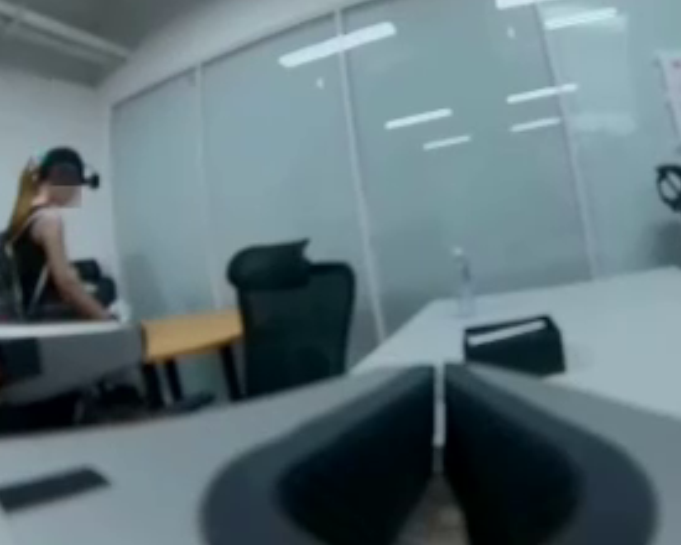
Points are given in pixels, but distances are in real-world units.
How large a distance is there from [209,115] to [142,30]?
1.332 metres

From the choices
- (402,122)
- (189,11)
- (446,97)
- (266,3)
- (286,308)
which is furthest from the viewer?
(189,11)

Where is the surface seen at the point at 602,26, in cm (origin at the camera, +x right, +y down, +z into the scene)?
(120.8, -114.4, 120.7)

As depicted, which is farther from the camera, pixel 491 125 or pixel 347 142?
pixel 347 142

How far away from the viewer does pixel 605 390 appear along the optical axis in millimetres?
541

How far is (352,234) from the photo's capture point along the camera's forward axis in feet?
6.506

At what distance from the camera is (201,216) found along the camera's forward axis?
249.8 cm

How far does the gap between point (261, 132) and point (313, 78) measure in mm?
464

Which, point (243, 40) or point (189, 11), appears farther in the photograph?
point (189, 11)

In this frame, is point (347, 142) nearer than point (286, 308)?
No

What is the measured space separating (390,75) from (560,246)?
123.5 cm

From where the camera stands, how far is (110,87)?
2.974 metres

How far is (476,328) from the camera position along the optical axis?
2.710ft

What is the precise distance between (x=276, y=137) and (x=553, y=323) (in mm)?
1896

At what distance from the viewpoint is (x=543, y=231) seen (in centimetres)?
152.7

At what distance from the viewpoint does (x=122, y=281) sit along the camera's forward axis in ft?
10.002

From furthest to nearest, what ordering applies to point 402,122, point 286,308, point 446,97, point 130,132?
point 130,132 → point 402,122 → point 446,97 → point 286,308

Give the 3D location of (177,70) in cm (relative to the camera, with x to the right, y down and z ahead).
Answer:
(-127.8, -141.1, 249.0)

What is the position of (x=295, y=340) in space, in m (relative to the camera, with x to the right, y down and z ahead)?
(-0.154, 0.233, 1.322)

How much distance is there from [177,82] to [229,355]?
1958 mm

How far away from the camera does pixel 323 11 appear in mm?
1873

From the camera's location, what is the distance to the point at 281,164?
84.39 inches

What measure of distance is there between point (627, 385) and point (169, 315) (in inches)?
112.27
